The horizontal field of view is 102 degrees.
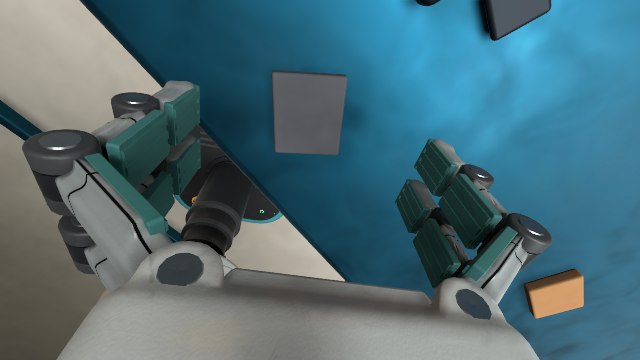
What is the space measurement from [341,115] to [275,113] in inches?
1.84

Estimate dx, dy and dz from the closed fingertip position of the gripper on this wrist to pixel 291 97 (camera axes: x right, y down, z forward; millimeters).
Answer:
(-15, -40, 30)

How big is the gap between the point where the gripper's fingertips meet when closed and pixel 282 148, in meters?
0.059

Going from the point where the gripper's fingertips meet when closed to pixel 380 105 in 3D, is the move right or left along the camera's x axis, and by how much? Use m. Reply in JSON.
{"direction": "right", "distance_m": 0.048}

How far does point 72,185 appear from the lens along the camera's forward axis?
6.5 cm

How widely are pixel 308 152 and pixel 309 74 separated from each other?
58 mm

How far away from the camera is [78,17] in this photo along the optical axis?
86.4 cm

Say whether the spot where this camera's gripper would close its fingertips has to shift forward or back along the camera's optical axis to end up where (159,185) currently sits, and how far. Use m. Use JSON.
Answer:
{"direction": "back", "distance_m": 0.043}

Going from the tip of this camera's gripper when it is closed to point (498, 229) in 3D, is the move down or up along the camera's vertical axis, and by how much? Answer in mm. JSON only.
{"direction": "down", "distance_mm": 34}

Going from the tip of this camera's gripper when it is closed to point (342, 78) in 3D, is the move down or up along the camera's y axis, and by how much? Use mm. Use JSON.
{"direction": "up", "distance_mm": 51}

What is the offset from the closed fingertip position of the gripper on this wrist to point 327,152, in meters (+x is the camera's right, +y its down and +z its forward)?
(0.010, -0.006, 0.056)

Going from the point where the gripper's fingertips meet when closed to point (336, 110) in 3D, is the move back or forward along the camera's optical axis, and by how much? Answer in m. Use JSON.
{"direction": "forward", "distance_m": 0.036}

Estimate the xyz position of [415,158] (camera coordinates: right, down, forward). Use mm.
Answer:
(80, -18, 219)

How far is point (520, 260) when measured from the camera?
8.5cm

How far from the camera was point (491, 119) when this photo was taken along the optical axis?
0.200 meters

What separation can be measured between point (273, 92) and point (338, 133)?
0.054 metres

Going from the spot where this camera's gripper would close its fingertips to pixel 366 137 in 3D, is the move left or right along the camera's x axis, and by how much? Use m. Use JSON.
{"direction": "right", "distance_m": 0.041}

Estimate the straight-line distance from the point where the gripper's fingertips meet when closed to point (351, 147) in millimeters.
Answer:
70

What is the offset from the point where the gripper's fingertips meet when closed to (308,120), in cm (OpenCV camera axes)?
(-0.4, -2.7, 4.0)

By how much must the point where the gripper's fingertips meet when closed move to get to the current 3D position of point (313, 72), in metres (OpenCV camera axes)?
(0.000, -0.056, 0.026)
